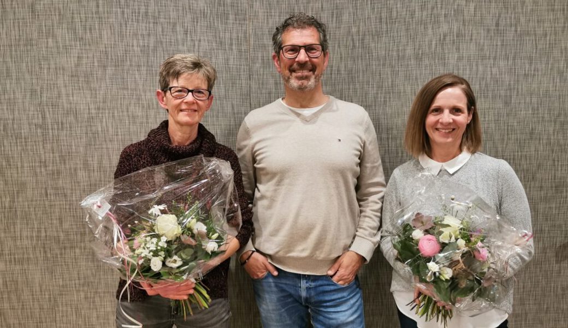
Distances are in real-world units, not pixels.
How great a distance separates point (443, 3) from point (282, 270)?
63.5 inches

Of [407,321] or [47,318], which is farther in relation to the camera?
[47,318]

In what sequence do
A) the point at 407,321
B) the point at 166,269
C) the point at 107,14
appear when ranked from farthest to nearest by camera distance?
the point at 107,14
the point at 407,321
the point at 166,269

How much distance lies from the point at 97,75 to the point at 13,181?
0.73 metres

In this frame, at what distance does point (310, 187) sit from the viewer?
1768mm

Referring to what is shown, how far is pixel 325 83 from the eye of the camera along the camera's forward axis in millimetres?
2207

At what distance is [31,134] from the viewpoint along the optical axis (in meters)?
2.17

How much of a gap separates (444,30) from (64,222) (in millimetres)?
2302

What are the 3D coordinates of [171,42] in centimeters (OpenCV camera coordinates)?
(-59, -64, 214)

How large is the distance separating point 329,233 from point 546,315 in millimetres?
1494

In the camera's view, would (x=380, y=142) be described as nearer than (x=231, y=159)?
No

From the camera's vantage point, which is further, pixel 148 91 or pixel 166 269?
pixel 148 91

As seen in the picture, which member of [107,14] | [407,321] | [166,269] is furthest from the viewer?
[107,14]

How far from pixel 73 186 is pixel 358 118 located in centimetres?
156

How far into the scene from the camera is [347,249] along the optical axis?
185 centimetres

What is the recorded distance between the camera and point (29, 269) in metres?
2.22

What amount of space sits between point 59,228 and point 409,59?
83.2 inches

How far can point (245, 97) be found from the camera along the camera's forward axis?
7.20 feet

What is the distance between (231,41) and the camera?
85.0 inches

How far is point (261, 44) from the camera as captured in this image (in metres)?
2.17

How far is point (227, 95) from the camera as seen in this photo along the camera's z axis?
2.19m

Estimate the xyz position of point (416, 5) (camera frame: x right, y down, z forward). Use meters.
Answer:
(0.70, -0.84, 2.15)

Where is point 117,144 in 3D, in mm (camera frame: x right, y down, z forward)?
(-901, -105, 2186)
